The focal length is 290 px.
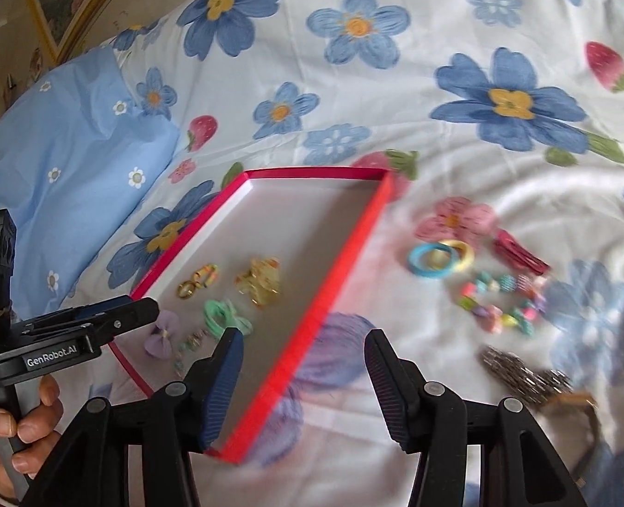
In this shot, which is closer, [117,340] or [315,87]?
[117,340]

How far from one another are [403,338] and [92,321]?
204mm

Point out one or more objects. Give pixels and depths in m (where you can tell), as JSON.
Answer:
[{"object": "colourful bead string", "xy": [504, 304]}, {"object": "red clip", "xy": [518, 251], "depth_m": 0.187}, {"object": "blue pillow", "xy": [64, 175], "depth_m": 0.536}, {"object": "silver chain", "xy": [522, 369]}]

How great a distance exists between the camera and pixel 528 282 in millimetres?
168

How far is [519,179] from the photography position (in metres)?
0.236

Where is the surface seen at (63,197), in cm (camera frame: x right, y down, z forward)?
(-60.5, -14.2, 48.8)

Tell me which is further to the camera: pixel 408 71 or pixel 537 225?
pixel 408 71

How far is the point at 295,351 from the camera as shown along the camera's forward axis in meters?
0.176

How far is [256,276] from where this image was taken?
0.764ft

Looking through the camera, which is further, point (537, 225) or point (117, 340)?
point (117, 340)

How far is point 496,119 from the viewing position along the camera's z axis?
33.0 centimetres

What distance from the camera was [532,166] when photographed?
0.242 metres

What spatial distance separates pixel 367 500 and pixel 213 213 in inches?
13.59

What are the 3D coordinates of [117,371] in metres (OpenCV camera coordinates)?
(-0.209, 0.127, 0.236)

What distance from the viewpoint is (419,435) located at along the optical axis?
6.2 centimetres

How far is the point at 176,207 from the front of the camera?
0.493m

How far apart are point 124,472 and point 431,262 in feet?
0.766

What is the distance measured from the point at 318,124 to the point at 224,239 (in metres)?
0.284
